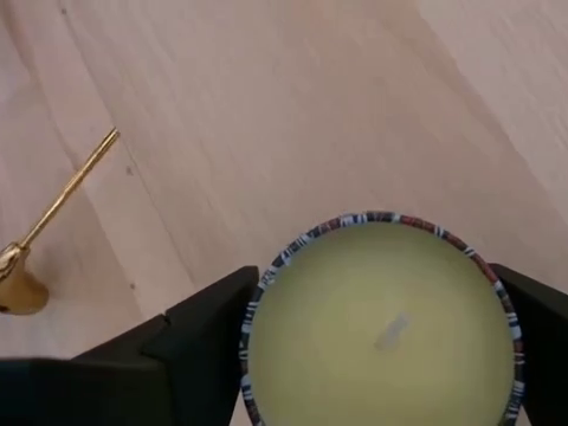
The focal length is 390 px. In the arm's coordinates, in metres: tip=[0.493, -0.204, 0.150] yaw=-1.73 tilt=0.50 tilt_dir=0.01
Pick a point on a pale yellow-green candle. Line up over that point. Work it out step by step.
Pale yellow-green candle: pixel (382, 326)
Spot straight below the gripper: (367, 281)
Offset right in the picture ≈ 0.004 m
Offset up in the picture ≈ -0.011 m
Picture right, in the arm's axes = (cos(yaw), sin(yaw)) = (cos(-1.73), sin(-1.73)) = (-0.159, -0.987)
Picture up, in the arm's axes = (-sin(yaw), cos(yaw)) = (0.987, -0.159)
Move = offset right × picture right + offset up × picture up = 0.004 × (-0.159, -0.987) + (-0.011) × (0.987, -0.159) = (-0.011, -0.002) m
Target = tip + move = (0.493, -0.204) + (-0.011, -0.002) = (0.482, -0.206) m
Distance to move = √((-0.011)² + (-0.002)²) = 0.011 m
Lined up already (within 0.02 m)? 0.011 < 0.02, so yes
